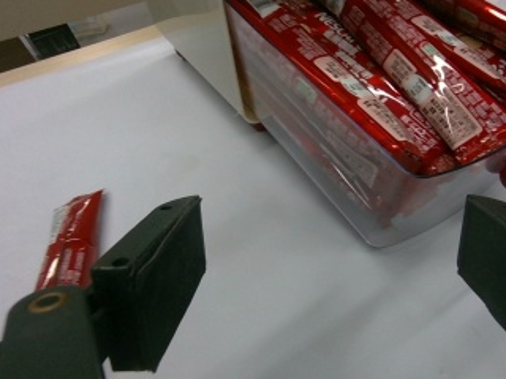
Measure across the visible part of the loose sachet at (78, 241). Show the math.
Physical size ≈ 2.1 cm
Edge pixels: (53, 235), (97, 247)
Size in pixels = √((97 - 53)² + (247 - 235)²) = 46 px
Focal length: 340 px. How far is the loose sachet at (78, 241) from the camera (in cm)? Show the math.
Distance = focal length × physical size / size in pixels = 340 × 2.1 / 46 = 15.5 cm
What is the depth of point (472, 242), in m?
0.089
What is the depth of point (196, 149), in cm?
20.9
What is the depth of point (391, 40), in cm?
15.7
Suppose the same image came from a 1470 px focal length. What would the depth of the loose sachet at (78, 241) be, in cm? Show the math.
Distance = focal length × physical size / size in pixels = 1470 × 2.1 / 46 = 67.1 cm
